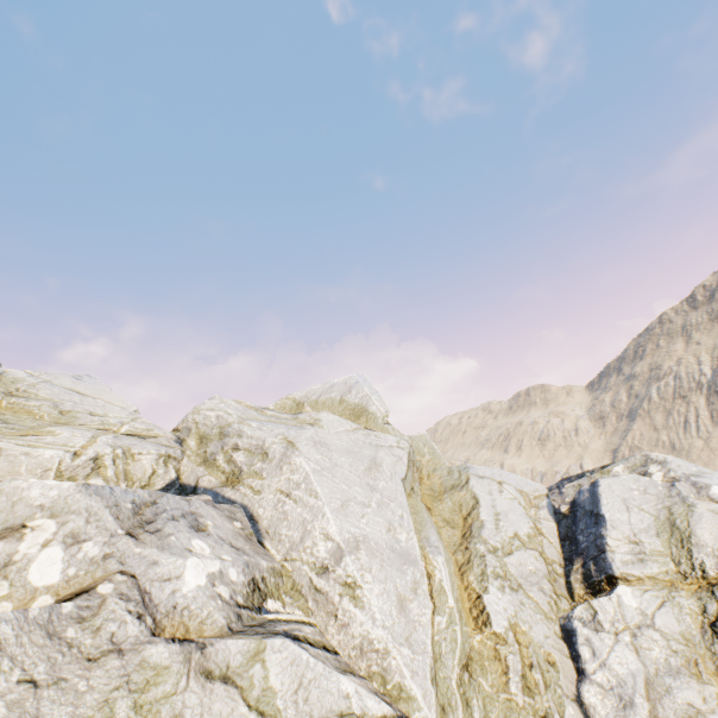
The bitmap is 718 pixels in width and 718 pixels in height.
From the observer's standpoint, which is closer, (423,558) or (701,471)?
(423,558)

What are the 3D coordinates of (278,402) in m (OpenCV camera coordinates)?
(-3.02, 1.67, 14.28)

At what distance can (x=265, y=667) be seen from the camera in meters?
5.75

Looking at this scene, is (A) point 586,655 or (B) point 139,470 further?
(B) point 139,470

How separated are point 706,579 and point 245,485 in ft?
34.6

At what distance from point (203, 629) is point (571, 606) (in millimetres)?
8671

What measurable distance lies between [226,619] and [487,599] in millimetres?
5665

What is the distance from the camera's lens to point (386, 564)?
7.83m

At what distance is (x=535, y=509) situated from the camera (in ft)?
40.8

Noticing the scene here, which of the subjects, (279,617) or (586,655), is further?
(586,655)

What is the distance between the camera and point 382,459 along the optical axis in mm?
11160

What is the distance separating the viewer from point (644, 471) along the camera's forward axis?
11326 mm

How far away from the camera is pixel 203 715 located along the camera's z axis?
5203 millimetres

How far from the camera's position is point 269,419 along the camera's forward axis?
38.9ft

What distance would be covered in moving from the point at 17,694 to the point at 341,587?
15.2 ft

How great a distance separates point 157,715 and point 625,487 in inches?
456

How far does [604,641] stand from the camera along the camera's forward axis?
308 inches

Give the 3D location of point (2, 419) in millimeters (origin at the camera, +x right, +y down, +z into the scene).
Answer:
(-9240, 1590, 9920)

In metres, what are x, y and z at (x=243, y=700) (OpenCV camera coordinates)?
(-1.65, 4.87, 5.41)

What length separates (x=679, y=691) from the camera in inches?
269

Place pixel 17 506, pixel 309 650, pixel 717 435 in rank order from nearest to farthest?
pixel 309 650 < pixel 17 506 < pixel 717 435

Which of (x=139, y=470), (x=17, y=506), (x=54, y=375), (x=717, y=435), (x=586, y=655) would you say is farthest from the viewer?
(x=717, y=435)

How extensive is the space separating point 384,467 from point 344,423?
6.30ft
